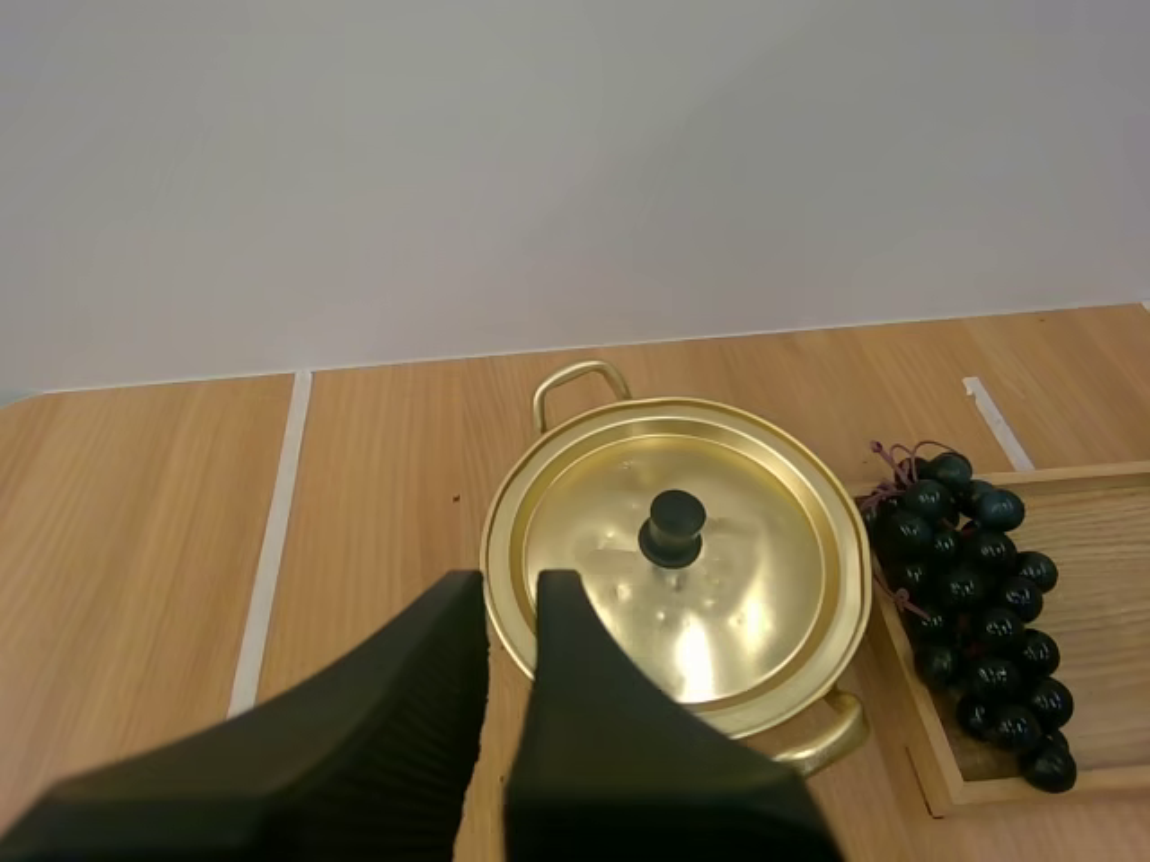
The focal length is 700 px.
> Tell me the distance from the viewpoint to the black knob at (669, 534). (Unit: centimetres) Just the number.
28.7
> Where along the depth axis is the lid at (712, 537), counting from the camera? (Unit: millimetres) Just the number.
312
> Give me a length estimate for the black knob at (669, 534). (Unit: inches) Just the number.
1.3
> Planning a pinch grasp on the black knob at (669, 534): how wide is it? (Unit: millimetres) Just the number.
24
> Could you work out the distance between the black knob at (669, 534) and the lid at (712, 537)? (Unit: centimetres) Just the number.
3.4
